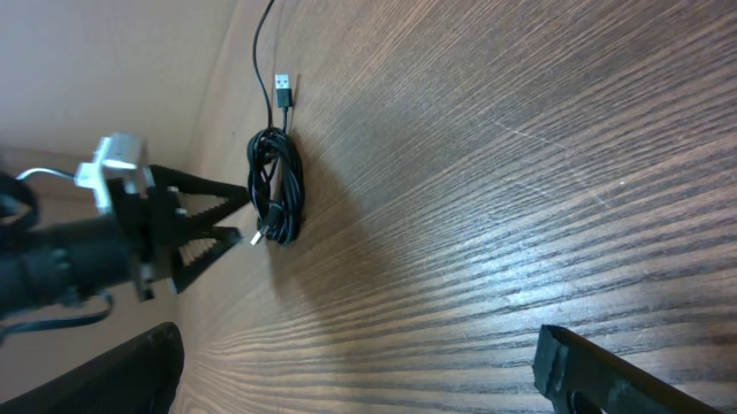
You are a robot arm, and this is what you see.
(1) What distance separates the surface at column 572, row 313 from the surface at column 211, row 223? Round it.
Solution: about 25 centimeters
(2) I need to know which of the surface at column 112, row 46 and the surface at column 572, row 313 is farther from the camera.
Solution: the surface at column 112, row 46
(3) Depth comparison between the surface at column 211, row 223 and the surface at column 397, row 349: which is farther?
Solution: the surface at column 211, row 223
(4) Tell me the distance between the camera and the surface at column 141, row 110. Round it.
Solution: about 81 centimeters
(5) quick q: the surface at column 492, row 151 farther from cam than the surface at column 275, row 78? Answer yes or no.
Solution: no
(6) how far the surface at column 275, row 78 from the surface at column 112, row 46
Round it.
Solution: about 49 centimeters
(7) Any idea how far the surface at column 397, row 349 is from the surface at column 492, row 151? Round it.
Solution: about 11 centimeters
